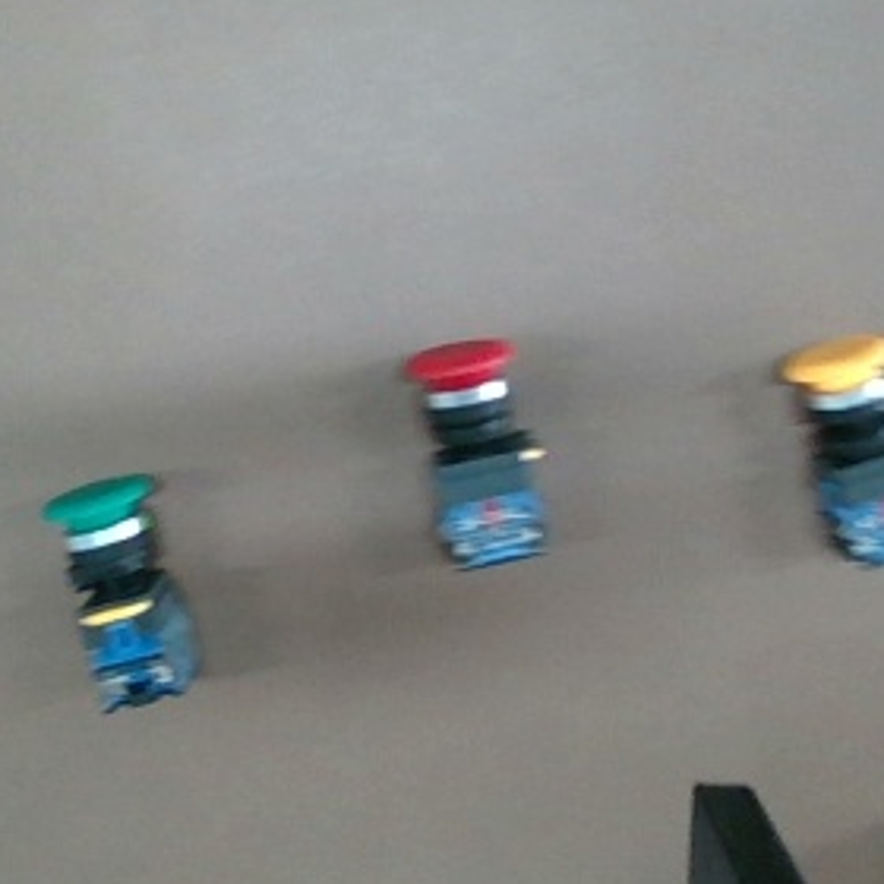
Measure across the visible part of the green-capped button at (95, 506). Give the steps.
Physical span ≈ 3.6 cm
Endpoints: (53, 521), (151, 488)
Span in the image = √((151 - 53)² + (521 - 488)²) = 103 px
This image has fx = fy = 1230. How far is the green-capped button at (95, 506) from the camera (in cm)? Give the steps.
Distance = focal length · physical span / span in the image = 1230 · 3.6 / 103 = 43.0 cm
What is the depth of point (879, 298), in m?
0.460
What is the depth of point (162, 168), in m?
0.444
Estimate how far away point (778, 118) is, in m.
0.450
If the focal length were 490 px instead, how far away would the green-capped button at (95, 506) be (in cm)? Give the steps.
Distance = focal length · physical span / span in the image = 490 · 3.6 / 103 = 17.1 cm
